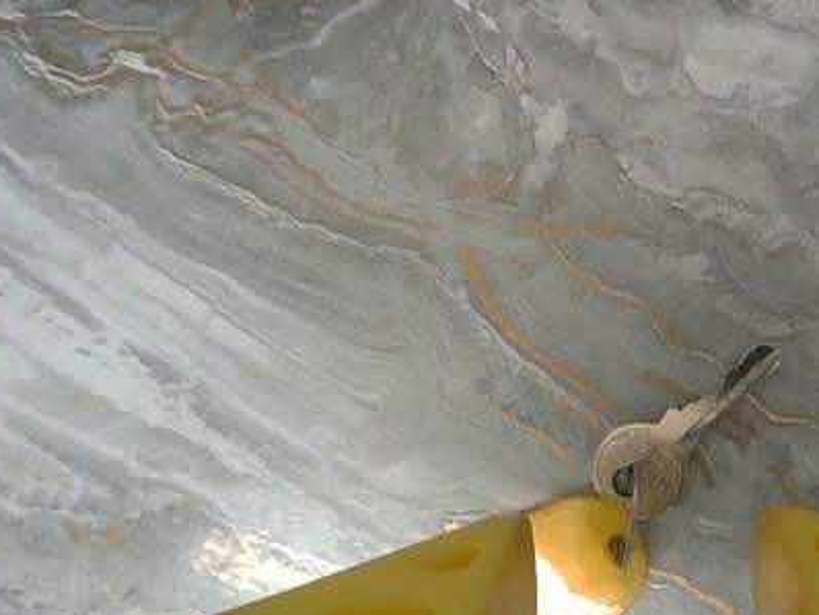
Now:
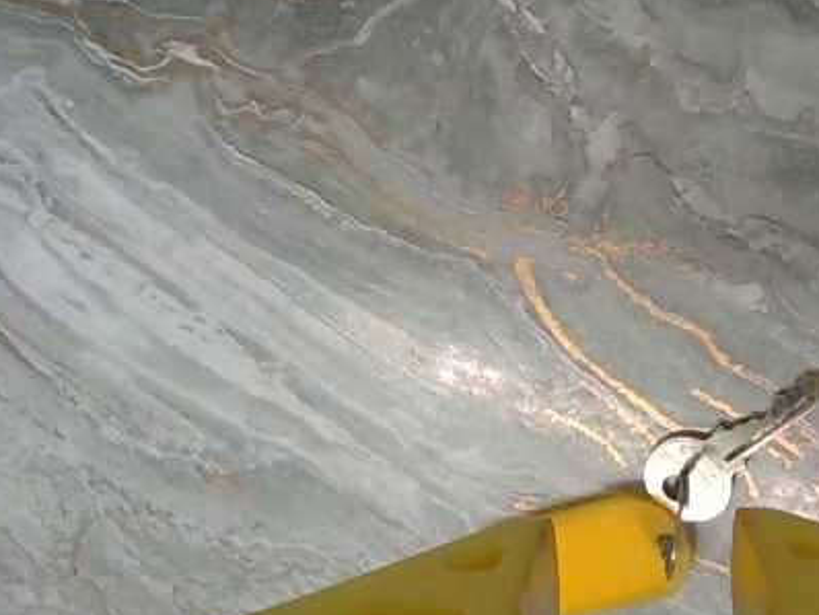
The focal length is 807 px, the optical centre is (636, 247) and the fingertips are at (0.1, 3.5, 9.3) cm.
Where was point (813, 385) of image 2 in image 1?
[764, 356]
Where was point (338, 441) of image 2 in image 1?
[246, 470]
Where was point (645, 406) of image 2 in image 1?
[592, 395]
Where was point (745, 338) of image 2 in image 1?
[693, 311]
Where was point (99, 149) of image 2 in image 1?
[17, 161]
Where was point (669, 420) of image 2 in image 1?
[618, 408]
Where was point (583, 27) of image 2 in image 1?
[534, 24]
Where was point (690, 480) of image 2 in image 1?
[643, 474]
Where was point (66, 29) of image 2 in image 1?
[6, 44]
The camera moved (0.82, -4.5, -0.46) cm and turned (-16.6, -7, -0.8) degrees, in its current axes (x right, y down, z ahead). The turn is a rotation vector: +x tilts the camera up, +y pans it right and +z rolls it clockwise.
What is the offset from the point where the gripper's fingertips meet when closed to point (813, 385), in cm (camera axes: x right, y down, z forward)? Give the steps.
Same point in image 1: (764, 356)
Lens distortion: small
Corrected for the turn = (764, 356) rotated by (16.6, 7, 0.8) degrees = (869, 123)
Disparity in y = 123 - 385 = -262 px
Pixels from centre = 123 - 247 = -124 px
Depth = (focal length * move down - pixels from centre * move ahead) / disparity = (807 * (-4.5) - (-124) * (-0.46)) / (-262) = (-3631.5 - 57.04) / (-262) = -3688.54 / (-262) = 14.1 cm
Right of the camera = (x - centre x) * depth / focal length = (813 - 636) * 14.1 / 807 = 3.1 cm
Down from the camera = (y - centre y) * depth / focal length = (385 - 247) * 14.1 / 807 = 2.4 cm
Offset = (right, down, depth) - fingertips = (3.1, 2.4, 14.1) - (0.1, 3.5, 9.3) = (3.0, -1.1, 4.8) cm
Between the fingers? no
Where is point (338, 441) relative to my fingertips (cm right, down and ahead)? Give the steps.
Same point in image 1: (246, 470)
Lens distortion: small
Corrected for the turn = (246, 470) rotated by (16.6, 7, 0.8) degrees = (371, 221)
Disparity in y = 221 - 441 = -220 px
Pixels from centre = 221 - 247 = -26 px
Depth = (focal length * move down - pixels from centre * move ahead) / disparity = (807 * (-4.5) - (-26) * (-0.46)) / (-220) = (-3631.5 - 11.96) / (-220) = -3643.46 / (-220) = 16.6 cm
Right of the camera = (x - centre x) * depth / focal length = (338 - 636) * 16.6 / 807 = -6.1 cm
Down from the camera = (y - centre y) * depth / focal length = (441 - 247) * 16.6 / 807 = 4.0 cm
Offset = (right, down, depth) - fingertips = (-6.1, 4.0, 16.6) - (0.1, 3.5, 9.3) = (-6.2, 0.5, 7.3) cm
Between the fingers? no
